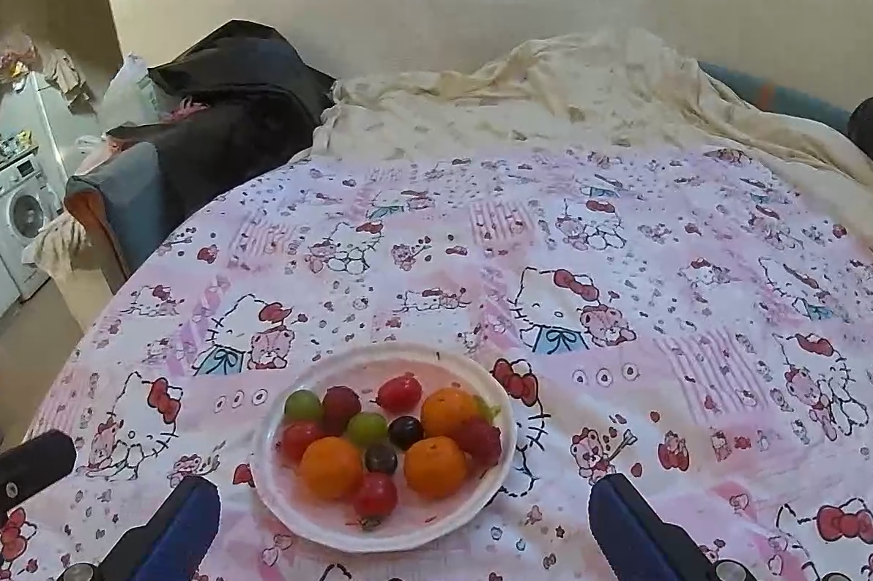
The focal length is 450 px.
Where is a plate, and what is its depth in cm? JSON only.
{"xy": [415, 522], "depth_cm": 28.6}
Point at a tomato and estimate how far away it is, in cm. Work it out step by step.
Location: (399, 394)
Endpoints: (378, 405), (420, 384)
Size in pixels = sqrt((420 - 378)**2 + (405 - 384)**2) = 47 px
Real size ~ 3.8 cm
Distance = focal length * real size / size in pixels = 450 * 3.8 / 47 = 36.4 cm
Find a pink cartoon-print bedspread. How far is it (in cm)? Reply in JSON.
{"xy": [680, 328], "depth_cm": 36.6}
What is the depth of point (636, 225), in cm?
52.9
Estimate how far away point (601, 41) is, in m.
1.143
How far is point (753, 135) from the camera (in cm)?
70.7
